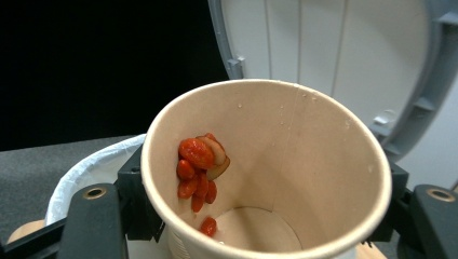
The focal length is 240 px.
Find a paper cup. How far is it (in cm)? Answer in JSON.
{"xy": [299, 206], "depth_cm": 12.6}
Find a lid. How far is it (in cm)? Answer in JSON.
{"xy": [367, 51], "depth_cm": 13.6}
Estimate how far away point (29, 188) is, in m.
1.180
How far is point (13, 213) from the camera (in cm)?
107.1
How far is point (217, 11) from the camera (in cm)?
22.7
